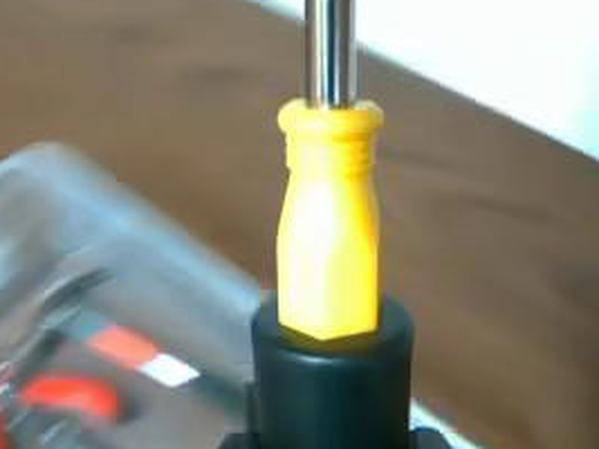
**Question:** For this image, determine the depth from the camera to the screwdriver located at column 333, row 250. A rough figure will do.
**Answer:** 8 centimeters.

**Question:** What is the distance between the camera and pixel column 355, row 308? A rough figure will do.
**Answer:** 8 centimeters.

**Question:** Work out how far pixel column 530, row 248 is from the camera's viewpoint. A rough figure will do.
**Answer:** 49 centimeters.

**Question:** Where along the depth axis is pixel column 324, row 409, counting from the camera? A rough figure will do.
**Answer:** 8 centimeters.

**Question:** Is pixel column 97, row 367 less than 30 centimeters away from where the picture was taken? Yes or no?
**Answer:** No.

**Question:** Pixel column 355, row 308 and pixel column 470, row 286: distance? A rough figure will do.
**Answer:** 41 centimeters.

